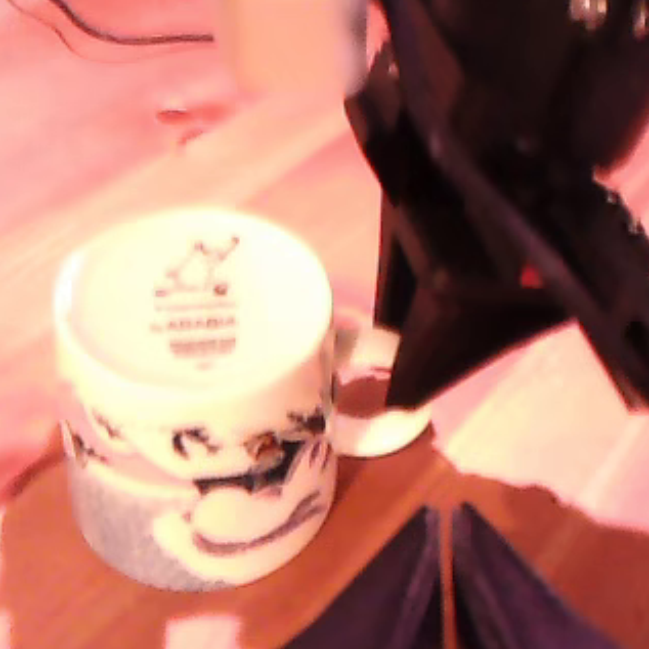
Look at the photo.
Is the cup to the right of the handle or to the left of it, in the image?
left
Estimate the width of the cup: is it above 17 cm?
no
